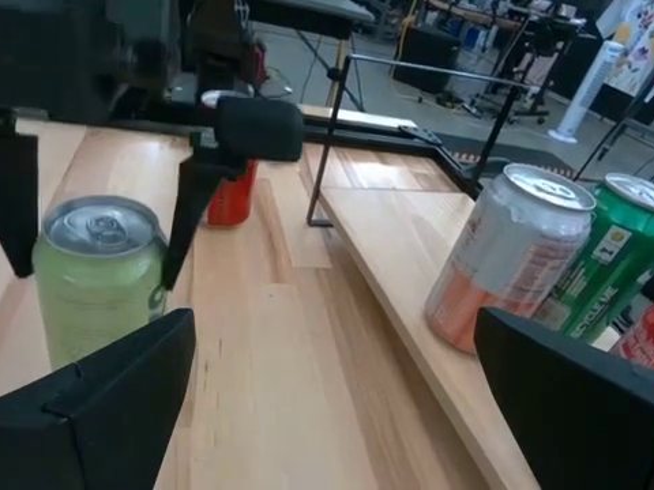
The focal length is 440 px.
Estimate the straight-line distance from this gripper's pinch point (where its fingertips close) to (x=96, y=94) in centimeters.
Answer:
11.2

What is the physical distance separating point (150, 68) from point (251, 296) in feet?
0.81

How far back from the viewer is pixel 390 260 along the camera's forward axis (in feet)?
1.27

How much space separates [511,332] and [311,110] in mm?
726

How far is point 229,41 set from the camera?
0.55 meters

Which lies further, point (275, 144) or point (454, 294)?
point (454, 294)

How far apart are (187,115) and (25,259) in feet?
0.37

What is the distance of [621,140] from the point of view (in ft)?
13.12

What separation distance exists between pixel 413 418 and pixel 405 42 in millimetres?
4426

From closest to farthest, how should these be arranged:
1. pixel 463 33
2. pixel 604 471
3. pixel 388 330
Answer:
pixel 604 471 → pixel 388 330 → pixel 463 33

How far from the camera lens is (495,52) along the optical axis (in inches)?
178.37

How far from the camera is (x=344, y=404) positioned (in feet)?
1.02

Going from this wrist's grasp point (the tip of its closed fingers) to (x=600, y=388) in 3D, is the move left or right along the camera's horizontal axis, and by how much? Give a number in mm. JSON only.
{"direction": "right", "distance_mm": 39}

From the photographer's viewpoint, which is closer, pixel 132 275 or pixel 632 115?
pixel 132 275

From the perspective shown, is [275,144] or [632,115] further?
[632,115]

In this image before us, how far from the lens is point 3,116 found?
0.20 m

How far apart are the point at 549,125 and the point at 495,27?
113.1 cm

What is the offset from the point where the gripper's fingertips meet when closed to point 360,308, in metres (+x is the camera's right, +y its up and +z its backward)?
(0.026, -0.038, -0.291)

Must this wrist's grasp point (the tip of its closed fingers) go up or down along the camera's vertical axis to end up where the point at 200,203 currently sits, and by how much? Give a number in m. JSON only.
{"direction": "up", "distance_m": 0.040}

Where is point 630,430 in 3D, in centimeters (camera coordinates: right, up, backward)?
(4.4, -2.7, -6.6)

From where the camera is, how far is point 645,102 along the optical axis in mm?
3740

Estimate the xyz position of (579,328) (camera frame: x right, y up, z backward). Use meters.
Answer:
(0.182, -0.061, -0.326)

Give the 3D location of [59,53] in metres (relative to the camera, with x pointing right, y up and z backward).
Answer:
(-0.084, 0.060, -0.132)

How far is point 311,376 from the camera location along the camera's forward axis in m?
0.33

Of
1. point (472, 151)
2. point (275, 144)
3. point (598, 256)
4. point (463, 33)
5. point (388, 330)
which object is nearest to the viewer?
point (275, 144)

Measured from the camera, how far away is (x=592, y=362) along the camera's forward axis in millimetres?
76

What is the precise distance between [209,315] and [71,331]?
0.14 metres
